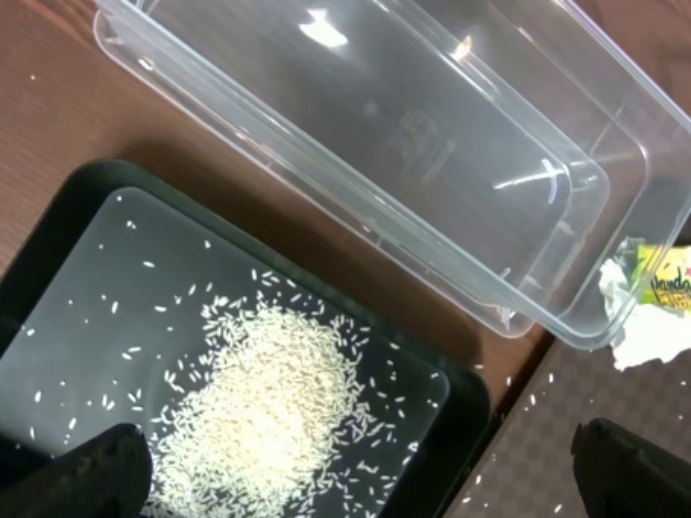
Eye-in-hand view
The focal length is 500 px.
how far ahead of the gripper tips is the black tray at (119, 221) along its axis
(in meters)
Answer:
0.193 meters.
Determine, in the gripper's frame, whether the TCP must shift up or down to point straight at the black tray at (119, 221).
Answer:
Down.
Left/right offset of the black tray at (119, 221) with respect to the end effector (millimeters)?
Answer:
135 millimeters to the left.
